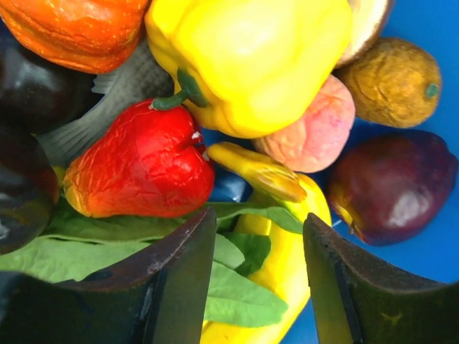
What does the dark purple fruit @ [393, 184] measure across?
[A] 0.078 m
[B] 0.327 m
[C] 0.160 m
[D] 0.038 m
A
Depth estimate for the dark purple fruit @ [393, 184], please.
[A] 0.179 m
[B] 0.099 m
A
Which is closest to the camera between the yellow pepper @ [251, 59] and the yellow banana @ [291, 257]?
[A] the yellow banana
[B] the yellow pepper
B
